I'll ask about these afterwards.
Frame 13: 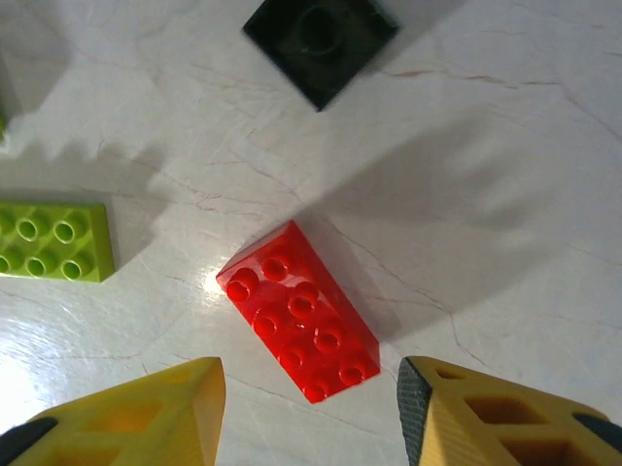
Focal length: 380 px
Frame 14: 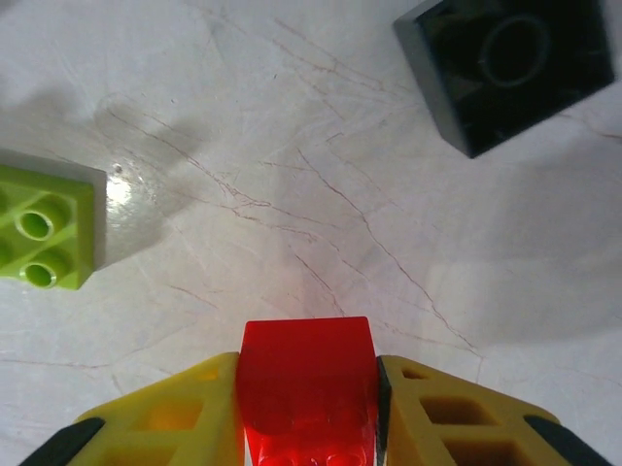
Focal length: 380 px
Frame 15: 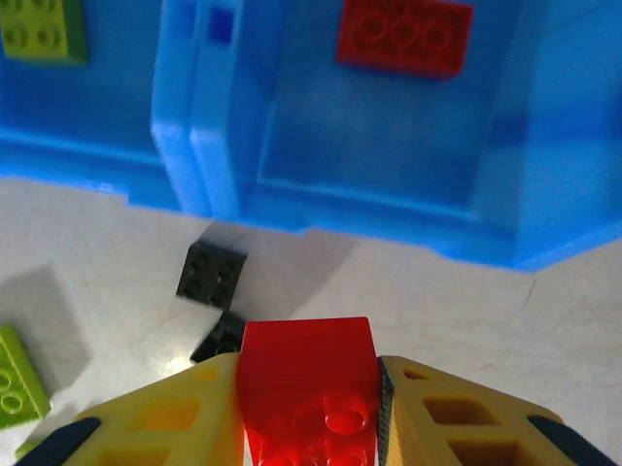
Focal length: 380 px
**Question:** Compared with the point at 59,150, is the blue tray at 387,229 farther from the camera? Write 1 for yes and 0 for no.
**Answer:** 0

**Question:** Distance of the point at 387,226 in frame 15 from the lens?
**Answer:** 175 mm

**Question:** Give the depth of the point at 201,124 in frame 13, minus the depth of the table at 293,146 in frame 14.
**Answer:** 35 mm

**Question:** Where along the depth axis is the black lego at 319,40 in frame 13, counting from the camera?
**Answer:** 106 mm

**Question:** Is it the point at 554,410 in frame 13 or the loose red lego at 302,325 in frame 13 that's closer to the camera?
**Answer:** the point at 554,410 in frame 13

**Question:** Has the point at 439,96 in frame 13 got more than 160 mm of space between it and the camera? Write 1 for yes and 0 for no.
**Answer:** 0

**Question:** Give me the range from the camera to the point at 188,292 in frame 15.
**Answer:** 218 mm

